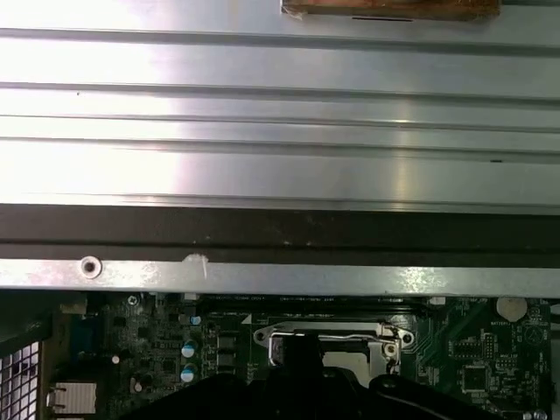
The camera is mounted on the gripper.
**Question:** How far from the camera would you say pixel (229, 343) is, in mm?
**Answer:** Approximately 214 millimeters

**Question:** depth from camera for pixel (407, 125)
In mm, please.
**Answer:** Approximately 254 millimeters

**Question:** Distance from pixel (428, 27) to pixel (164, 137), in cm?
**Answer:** Approximately 21.0 centimeters

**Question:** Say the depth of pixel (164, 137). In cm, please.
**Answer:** Approximately 24.8 centimeters

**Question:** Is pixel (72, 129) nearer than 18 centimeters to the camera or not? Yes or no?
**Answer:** No

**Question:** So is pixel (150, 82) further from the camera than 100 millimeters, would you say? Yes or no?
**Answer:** Yes

